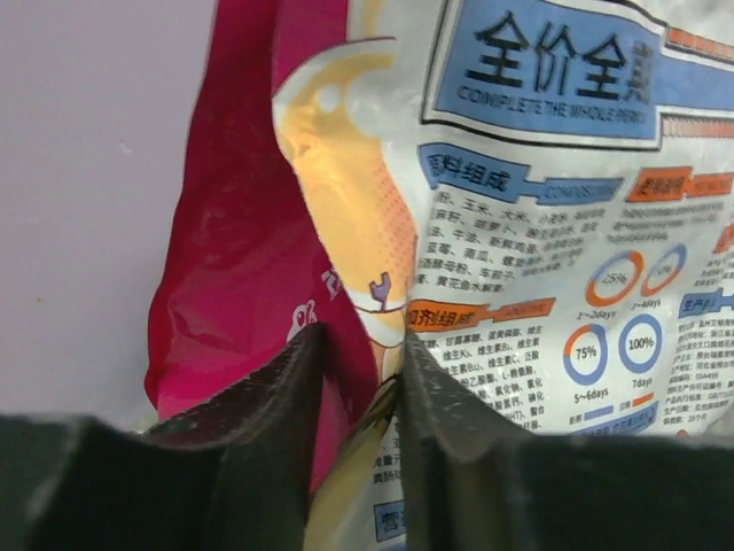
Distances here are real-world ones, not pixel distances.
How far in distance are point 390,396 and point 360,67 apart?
0.078 m

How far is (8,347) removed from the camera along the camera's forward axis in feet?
0.684

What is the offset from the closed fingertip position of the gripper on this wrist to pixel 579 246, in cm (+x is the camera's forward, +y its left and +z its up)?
(1.1, -7.2, 2.8)

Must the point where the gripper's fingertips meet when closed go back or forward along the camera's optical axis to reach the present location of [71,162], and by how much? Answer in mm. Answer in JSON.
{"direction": "forward", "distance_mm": 43}

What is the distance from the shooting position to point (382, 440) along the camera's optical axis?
0.432 ft

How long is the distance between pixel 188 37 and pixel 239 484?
0.201m

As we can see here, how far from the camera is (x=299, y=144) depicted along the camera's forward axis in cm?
10.5

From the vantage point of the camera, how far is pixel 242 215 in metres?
0.176

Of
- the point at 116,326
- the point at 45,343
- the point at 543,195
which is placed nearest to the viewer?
the point at 543,195

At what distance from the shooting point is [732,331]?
0.729 feet

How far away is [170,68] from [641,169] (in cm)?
18.5

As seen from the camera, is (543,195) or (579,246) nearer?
(543,195)

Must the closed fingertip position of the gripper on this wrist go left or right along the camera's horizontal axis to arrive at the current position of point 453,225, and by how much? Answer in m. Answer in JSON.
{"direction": "right", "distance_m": 0.025}

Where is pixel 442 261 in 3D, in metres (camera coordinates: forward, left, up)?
(0.134, -0.021, 0.004)

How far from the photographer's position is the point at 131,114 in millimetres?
203

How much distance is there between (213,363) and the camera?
195 mm

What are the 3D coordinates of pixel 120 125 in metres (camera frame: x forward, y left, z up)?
(0.202, 0.099, 0.061)

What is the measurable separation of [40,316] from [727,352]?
0.309 m

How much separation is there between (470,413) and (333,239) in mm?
47

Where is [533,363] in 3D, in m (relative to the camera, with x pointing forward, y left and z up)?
(0.174, -0.060, -0.031)

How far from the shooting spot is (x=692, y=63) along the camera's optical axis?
6.13 inches

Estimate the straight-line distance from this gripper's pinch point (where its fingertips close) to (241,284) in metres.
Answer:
0.057

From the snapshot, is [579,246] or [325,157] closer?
[325,157]

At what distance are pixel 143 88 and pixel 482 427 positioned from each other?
0.632 feet

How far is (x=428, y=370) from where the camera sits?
4.23 inches

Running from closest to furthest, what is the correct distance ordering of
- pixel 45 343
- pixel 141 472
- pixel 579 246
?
pixel 141 472 → pixel 579 246 → pixel 45 343

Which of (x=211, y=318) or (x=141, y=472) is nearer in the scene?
(x=141, y=472)
